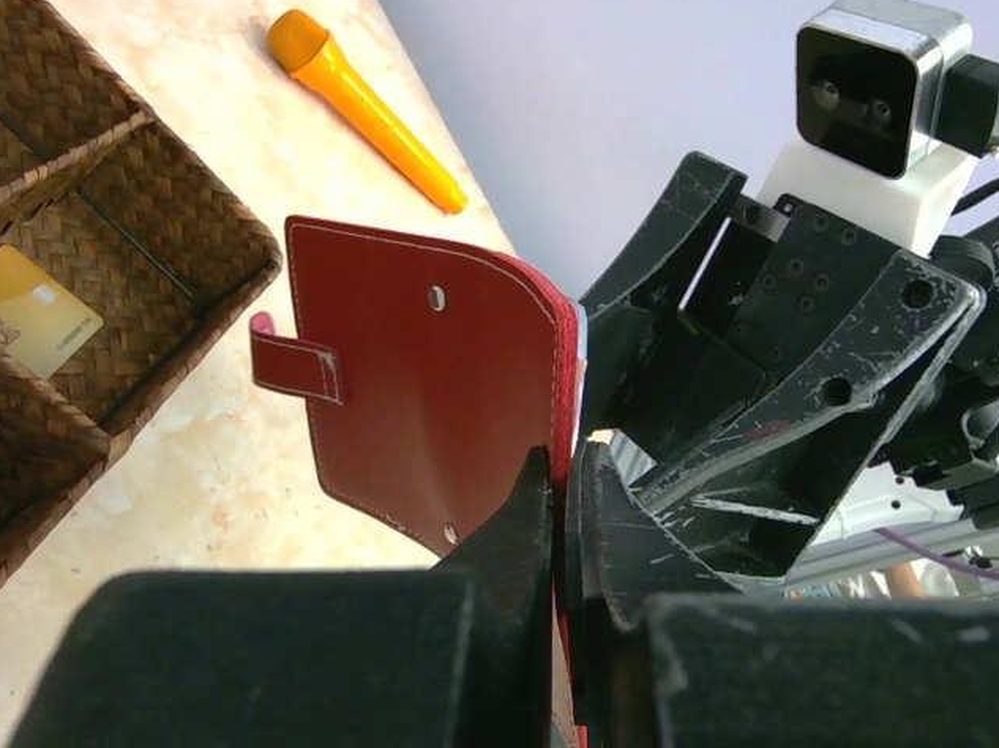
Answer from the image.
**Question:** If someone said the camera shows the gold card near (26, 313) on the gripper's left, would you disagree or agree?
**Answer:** agree

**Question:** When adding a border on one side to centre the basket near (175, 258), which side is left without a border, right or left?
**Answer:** right

